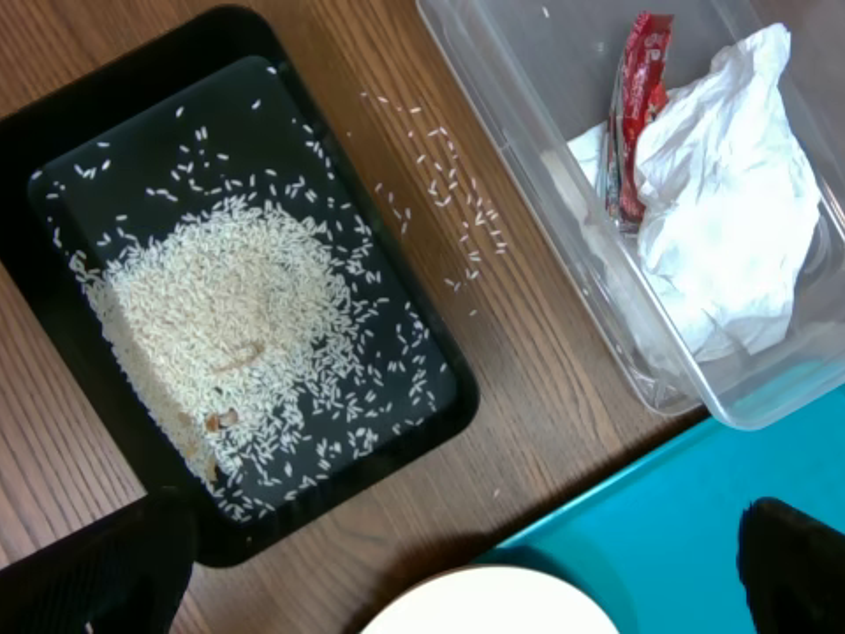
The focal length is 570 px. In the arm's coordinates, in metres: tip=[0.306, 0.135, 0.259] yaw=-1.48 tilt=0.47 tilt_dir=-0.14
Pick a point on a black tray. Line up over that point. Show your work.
Black tray: at (212, 67)
Going straight down, the gripper lands at: (421, 374)
Gap right in the image ≈ -0.128 m
Gap up in the image ≈ 0.185 m
Image right, in the arm's axes = (cos(yaw), sin(yaw)) = (cos(-1.48), sin(-1.48)) = (0.091, -0.996)
Image up, in the arm's axes = (-sin(yaw), cos(yaw)) = (0.996, 0.091)
Move = gap right × image right + gap up × image up = -0.128 × (0.091, -0.996) + 0.185 × (0.996, 0.091) = (0.173, 0.144) m
Goal = tip + move = (0.306, 0.135) + (0.173, 0.144) = (0.479, 0.279) m
Distance to move = √(0.173² + 0.144²) = 0.225 m
Lined up before moving (within 0.02 m)? 0.225 ≥ 0.02, so no
